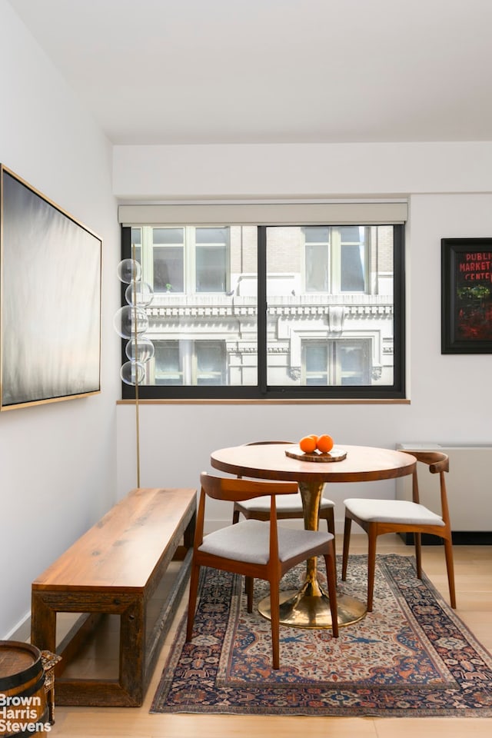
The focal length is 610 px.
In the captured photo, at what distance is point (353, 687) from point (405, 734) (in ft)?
0.98

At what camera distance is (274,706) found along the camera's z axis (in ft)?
7.02

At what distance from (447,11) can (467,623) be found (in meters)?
2.74

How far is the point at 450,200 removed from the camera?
4348 mm

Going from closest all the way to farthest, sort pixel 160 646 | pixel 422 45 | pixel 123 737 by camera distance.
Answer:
pixel 123 737 < pixel 160 646 < pixel 422 45

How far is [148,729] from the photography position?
6.61 ft

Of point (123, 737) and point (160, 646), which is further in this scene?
point (160, 646)

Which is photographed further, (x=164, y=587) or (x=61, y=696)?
(x=164, y=587)

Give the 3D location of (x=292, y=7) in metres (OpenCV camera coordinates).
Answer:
(0.20, -1.55, 2.62)

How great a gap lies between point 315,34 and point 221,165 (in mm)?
1554

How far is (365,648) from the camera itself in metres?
2.57

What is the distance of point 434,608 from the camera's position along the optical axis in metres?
3.01

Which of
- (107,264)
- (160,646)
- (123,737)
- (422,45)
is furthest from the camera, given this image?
(107,264)

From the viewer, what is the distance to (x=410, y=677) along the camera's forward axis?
7.68ft

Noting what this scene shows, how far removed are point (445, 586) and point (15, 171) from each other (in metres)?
2.98

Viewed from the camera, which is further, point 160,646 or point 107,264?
point 107,264

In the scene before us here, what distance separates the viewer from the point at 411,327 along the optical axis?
14.4 feet

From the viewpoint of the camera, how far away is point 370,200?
14.6 ft

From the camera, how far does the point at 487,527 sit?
13.4 feet

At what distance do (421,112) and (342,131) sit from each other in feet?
1.74

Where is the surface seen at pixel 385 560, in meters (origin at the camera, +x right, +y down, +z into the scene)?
(0.85, 1.17, 3.75)

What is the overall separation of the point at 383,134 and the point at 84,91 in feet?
6.42

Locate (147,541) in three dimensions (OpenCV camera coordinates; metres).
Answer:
(-0.43, 0.76, 2.70)
